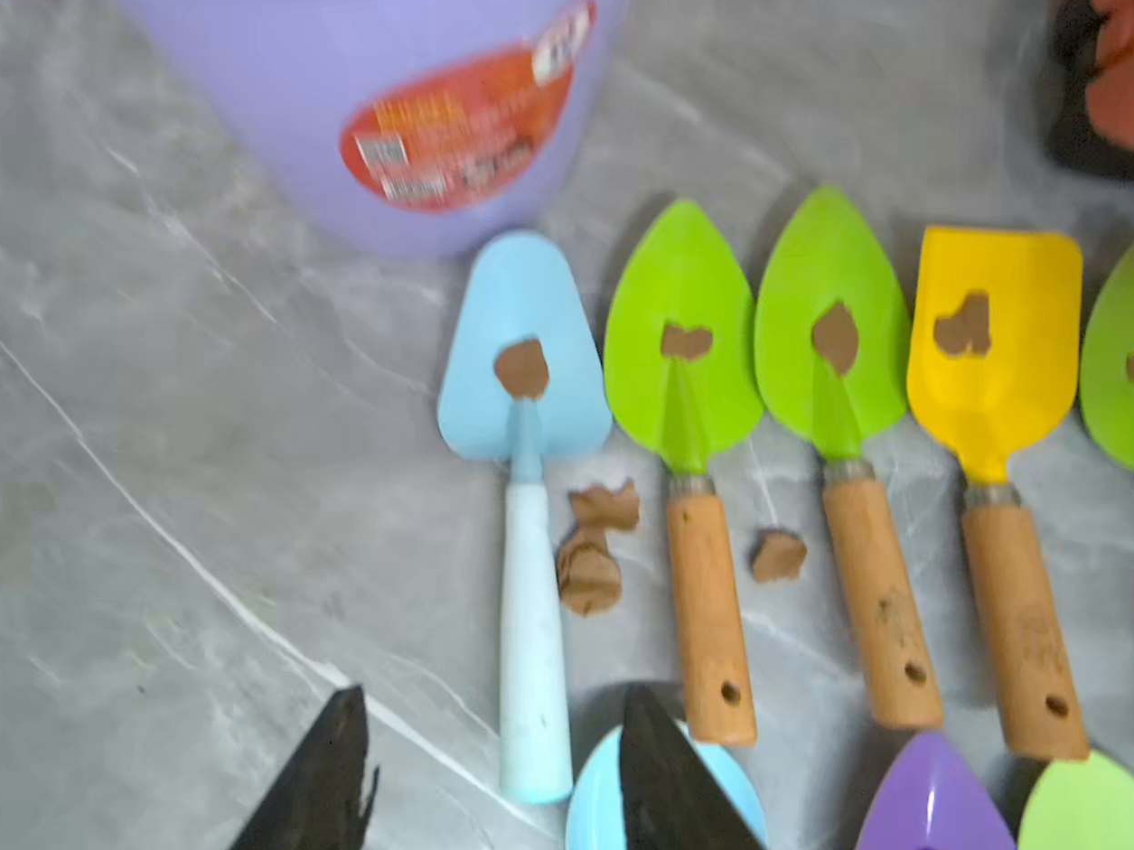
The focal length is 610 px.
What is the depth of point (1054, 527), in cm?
24.7
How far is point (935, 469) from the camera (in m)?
0.254
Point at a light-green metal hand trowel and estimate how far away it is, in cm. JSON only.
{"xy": [833, 314], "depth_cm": 26.5}
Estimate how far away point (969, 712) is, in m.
0.232
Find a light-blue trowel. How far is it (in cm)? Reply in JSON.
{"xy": [520, 397], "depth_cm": 26.4}
